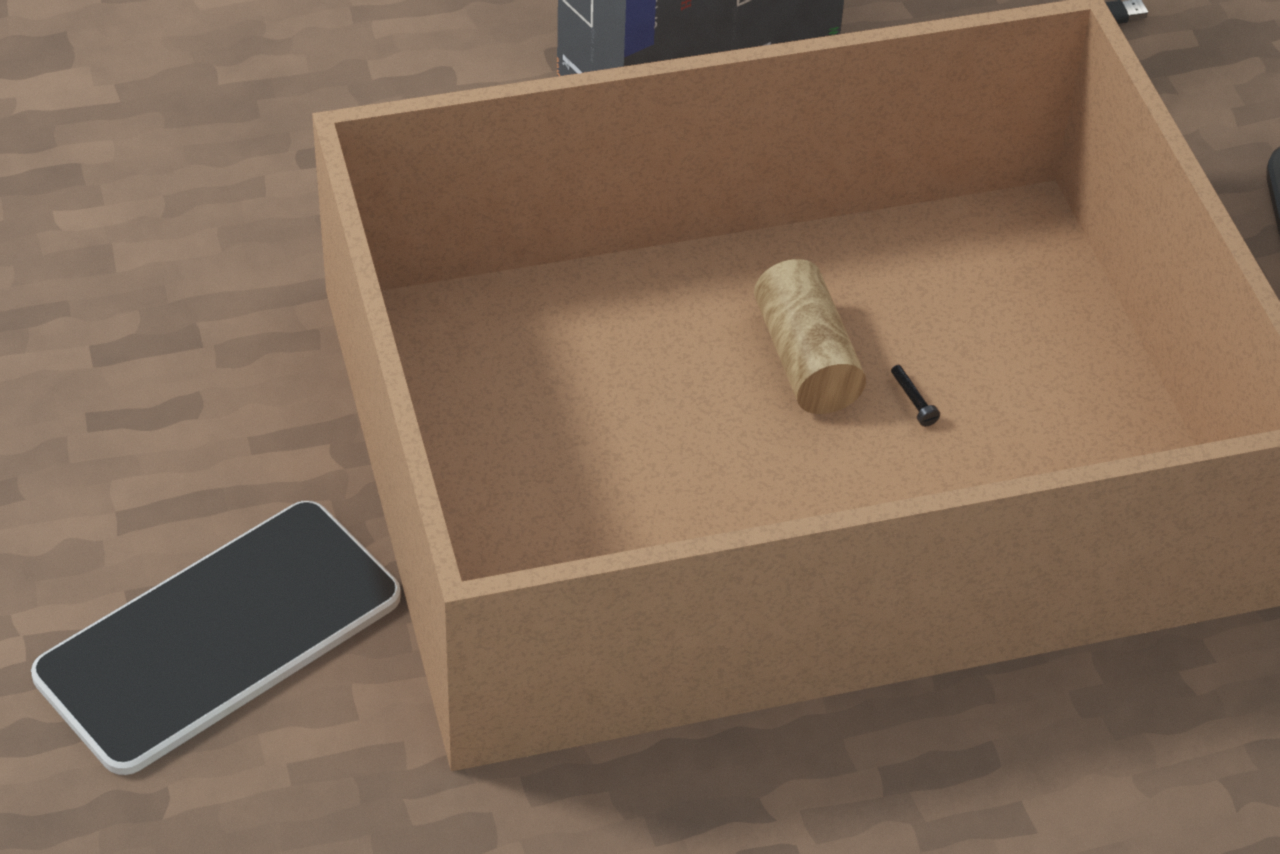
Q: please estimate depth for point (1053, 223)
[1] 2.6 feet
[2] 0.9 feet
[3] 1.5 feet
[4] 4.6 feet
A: 4
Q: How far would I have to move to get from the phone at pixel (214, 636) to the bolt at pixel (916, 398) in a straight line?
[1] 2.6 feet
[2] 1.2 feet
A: 2
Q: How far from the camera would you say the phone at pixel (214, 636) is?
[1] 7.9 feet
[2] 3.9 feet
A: 2
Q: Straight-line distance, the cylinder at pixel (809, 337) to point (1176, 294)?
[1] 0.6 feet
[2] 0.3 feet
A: 1
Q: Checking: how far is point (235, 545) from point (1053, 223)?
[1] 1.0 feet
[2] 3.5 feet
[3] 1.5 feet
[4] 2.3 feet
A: 3
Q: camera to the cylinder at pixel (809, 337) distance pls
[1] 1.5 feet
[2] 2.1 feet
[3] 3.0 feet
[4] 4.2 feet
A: 4
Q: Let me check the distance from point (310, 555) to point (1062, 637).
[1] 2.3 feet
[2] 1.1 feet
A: 2
